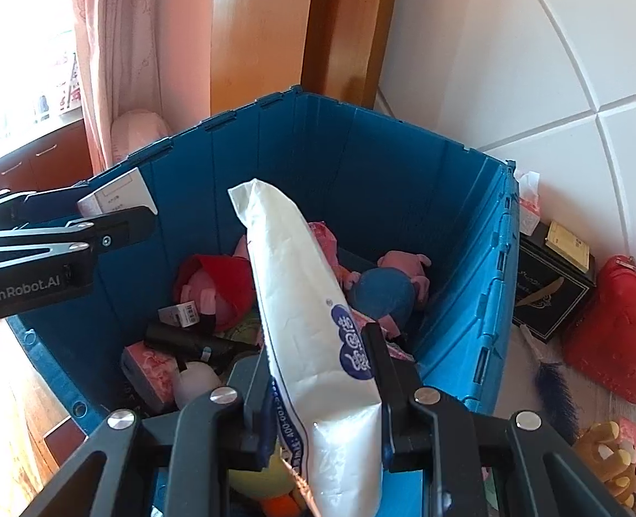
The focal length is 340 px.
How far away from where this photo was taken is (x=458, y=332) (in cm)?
26.5

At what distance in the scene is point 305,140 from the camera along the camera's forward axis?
607 mm

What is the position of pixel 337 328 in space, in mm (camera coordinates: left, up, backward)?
(-5, -20, -95)

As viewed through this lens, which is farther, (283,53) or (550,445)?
(283,53)

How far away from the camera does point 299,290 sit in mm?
102

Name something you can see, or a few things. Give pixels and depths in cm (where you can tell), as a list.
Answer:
- tiled wall (599, 37)
- handbag (632, 330)
- tissue pack (306, 302): 9.9 cm
- crate (467, 269)
- box (552, 291): 51.5 cm

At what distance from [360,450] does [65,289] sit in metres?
0.112

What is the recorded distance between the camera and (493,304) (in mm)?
234

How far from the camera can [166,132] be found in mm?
1121

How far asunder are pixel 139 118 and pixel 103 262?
3.350 ft

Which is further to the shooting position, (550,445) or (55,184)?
(55,184)

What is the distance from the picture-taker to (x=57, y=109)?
1099 millimetres

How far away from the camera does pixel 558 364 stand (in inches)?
19.76

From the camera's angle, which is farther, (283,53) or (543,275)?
(283,53)

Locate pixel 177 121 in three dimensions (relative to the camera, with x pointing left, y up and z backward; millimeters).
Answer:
(584, 560, -1234)

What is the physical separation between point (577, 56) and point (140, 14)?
1372 millimetres

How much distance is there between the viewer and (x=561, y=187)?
1.740ft

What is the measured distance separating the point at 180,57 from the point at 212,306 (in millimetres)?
1101
